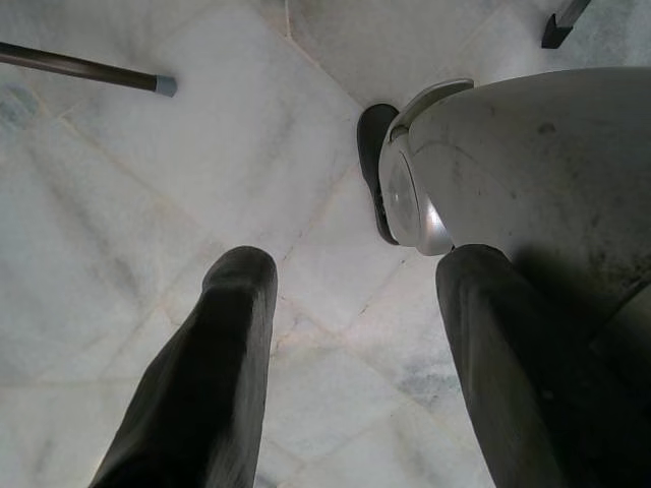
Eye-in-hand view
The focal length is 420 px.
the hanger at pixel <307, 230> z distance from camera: not visible
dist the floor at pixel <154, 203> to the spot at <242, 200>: 13.5 cm
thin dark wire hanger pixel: thin dark wire hanger not visible
